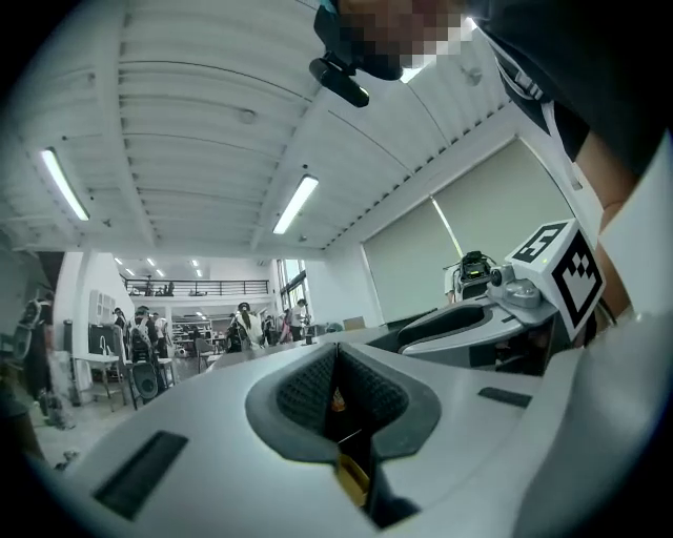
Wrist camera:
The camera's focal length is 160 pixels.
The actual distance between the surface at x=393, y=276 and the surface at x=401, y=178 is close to 156 centimeters.
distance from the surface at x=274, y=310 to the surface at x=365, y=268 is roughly 230 centimeters
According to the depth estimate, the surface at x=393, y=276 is 251 centimeters from the camera.
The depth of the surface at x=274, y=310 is 351 centimeters.
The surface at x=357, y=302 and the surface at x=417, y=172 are 243 centimeters apart.
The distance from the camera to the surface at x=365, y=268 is 281 centimeters.
